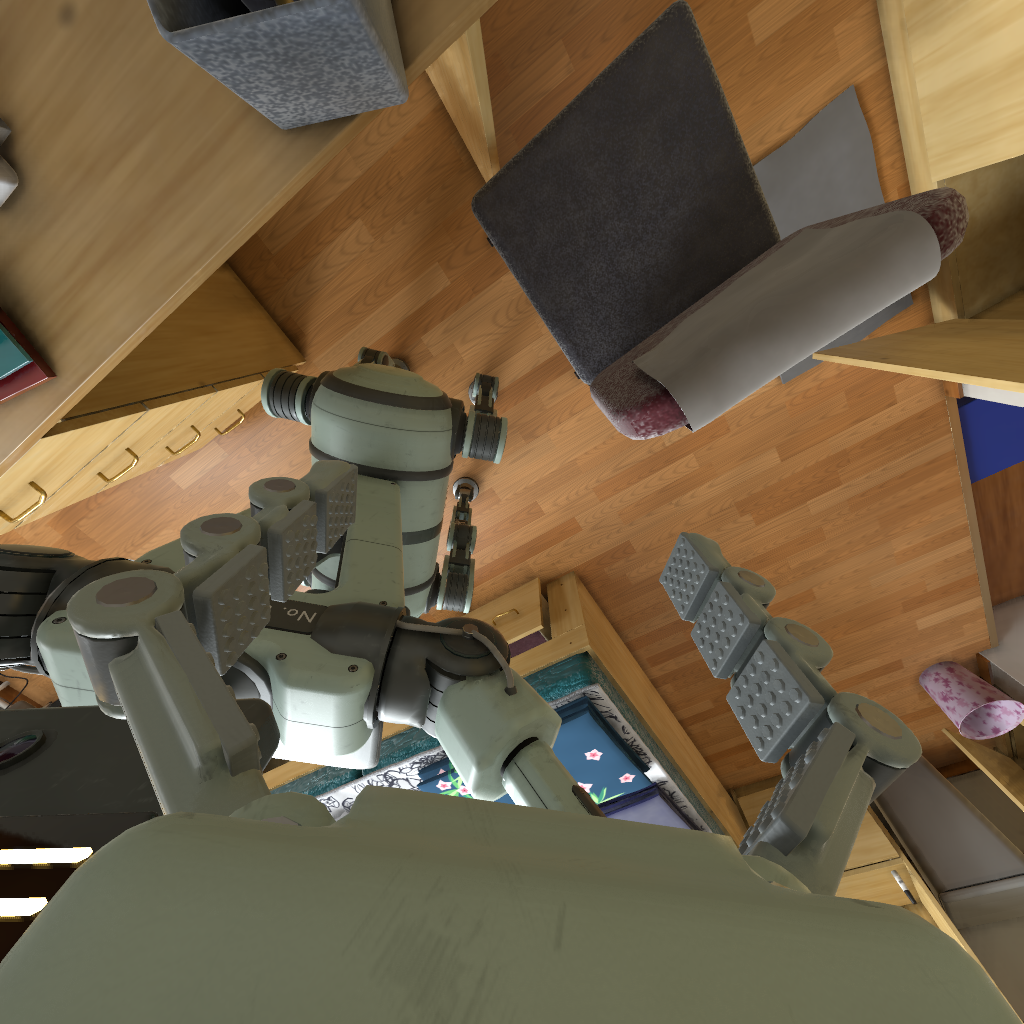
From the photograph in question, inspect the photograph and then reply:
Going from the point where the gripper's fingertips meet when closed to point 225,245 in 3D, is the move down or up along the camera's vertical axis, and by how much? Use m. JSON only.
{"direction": "up", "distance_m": 0.288}

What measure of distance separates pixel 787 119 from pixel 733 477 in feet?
3.128

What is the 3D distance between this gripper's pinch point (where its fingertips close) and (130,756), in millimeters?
252

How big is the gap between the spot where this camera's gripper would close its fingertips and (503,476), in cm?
130.0

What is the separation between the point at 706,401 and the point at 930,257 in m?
0.243

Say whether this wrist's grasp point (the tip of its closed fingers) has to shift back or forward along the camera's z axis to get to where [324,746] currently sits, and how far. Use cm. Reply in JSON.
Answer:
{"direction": "forward", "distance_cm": 22.3}

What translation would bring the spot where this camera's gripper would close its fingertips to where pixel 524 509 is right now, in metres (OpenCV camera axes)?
(0.044, -0.014, 1.349)

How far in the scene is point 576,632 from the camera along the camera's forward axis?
132.9 centimetres

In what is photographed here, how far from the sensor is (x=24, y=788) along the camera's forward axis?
206mm

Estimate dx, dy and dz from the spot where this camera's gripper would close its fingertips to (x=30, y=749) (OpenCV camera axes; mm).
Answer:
(-266, 125, 75)

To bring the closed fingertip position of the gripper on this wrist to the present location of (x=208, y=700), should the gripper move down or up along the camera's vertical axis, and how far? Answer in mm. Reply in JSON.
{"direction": "down", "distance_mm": 22}

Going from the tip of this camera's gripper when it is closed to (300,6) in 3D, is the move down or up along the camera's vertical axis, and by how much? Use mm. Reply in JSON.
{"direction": "up", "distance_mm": 318}

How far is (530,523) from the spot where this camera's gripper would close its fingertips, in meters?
1.376

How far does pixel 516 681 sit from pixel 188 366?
948mm

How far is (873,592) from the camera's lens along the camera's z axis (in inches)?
64.47

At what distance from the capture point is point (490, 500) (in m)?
1.484

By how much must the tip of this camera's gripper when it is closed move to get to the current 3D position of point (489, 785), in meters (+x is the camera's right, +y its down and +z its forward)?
(-0.021, 0.224, 0.193)

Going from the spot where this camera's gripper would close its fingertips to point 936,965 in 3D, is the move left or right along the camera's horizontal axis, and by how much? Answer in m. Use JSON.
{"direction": "right", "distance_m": 0.036}

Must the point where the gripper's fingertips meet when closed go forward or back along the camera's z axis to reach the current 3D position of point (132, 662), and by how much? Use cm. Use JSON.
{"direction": "back", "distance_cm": 8.3}

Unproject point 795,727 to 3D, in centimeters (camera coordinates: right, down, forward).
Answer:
(6.2, 4.7, 8.9)
